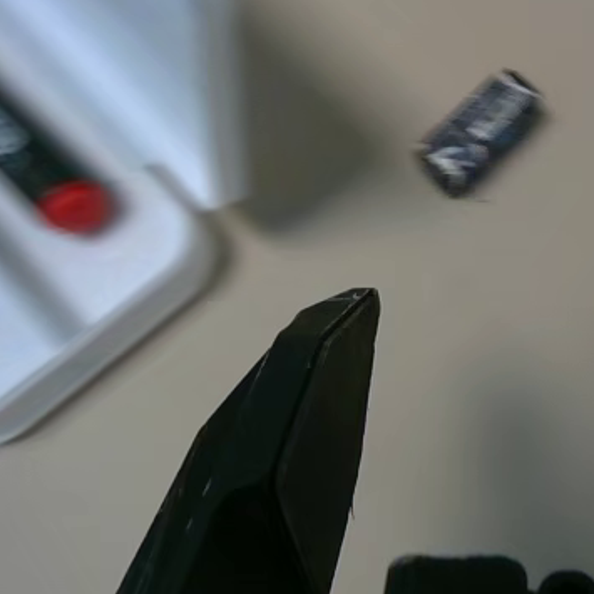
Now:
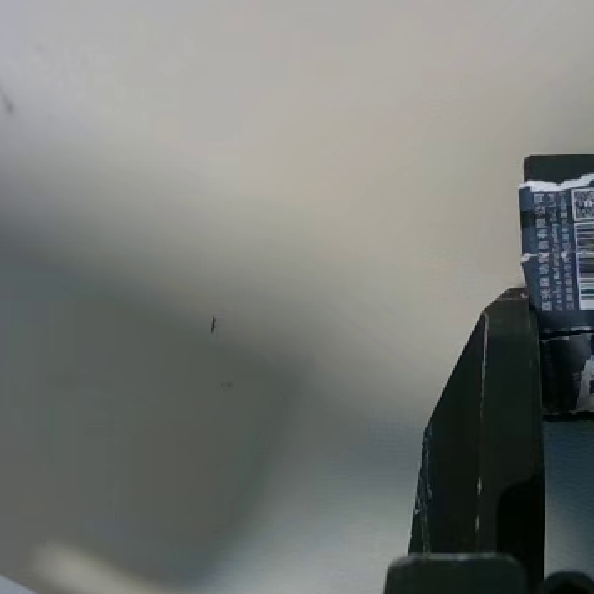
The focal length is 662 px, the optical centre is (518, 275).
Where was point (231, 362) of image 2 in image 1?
[330, 132]
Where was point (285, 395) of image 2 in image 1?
[351, 158]
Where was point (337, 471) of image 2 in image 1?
[362, 201]
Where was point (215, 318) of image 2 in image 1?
[331, 110]
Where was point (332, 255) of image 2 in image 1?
[405, 104]
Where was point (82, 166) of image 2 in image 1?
[297, 17]
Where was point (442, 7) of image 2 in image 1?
[510, 17]
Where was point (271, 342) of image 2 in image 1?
[355, 131]
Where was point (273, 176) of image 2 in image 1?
[391, 58]
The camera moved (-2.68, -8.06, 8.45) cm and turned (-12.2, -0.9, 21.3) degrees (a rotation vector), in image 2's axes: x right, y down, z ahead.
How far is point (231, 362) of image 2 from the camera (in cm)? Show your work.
In image 1: (330, 132)
Lens distortion: small
With the camera's turn undone = (330, 132) rotated by (12.2, 0.9, -21.3) degrees = (262, 63)
Parallax in y = 63 - 362 = -299 px
Pixels from centre = 63 - 275 = -212 px
Depth = (focal length * move down - pixels from centre * move ahead) / parallax = (662 * (-8.06) - (-212) * 8.45) / (-299) = (-5335.72 - (-1791.4)) / (-299) = -3544.32 / (-299) = 11.9 cm
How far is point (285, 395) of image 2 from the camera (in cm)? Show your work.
In image 1: (351, 158)
Lens distortion: small
With the camera's turn undone = (351, 158) rotated by (12.2, 0.9, -21.3) degrees = (294, 81)
Parallax in y = 81 - 395 = -314 px
Pixels from centre = 81 - 275 = -194 px
Depth = (focal length * move down - pixels from centre * move ahead) / parallax = (662 * (-8.06) - (-194) * 8.45) / (-314) = (-5335.72 - (-1639.3)) / (-314) = -3696.42 / (-314) = 11.8 cm
